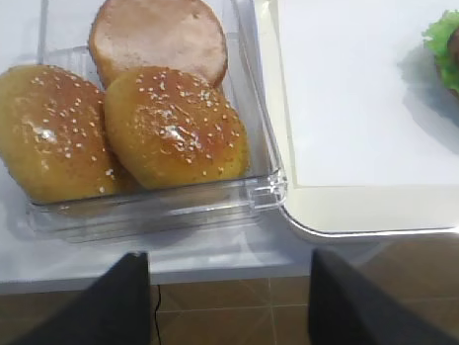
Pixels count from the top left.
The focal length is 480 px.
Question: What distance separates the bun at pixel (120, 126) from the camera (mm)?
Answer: 252 millimeters

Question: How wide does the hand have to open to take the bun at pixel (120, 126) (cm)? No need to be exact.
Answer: 7 centimeters

